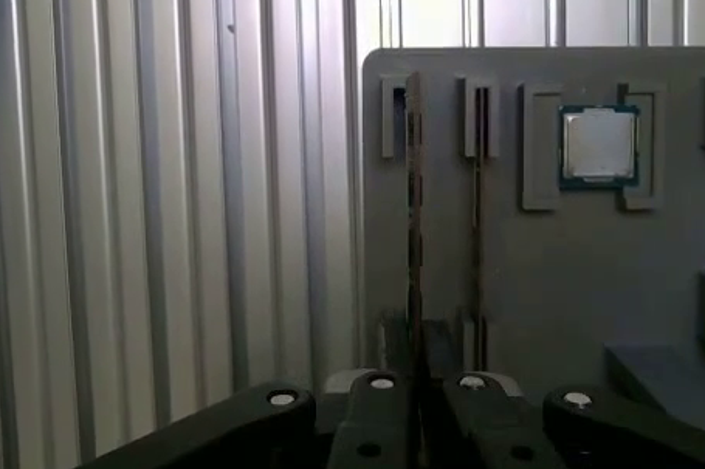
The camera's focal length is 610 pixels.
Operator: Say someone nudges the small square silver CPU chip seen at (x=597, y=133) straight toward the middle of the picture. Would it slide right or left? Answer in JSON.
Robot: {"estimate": "left"}
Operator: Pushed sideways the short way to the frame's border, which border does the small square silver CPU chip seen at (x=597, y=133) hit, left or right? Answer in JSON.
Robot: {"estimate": "right"}
